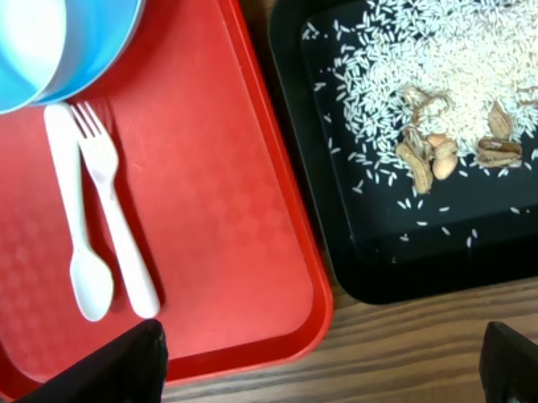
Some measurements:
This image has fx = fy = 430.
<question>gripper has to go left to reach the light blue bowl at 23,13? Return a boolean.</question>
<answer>true</answer>
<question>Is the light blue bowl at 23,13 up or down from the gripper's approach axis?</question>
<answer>up</answer>
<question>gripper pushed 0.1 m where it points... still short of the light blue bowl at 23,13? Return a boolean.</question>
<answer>true</answer>
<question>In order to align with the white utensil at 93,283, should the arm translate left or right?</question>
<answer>left</answer>
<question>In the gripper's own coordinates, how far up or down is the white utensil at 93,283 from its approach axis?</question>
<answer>down: 125 mm</answer>
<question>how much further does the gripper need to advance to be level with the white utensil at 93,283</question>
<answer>~181 mm</answer>
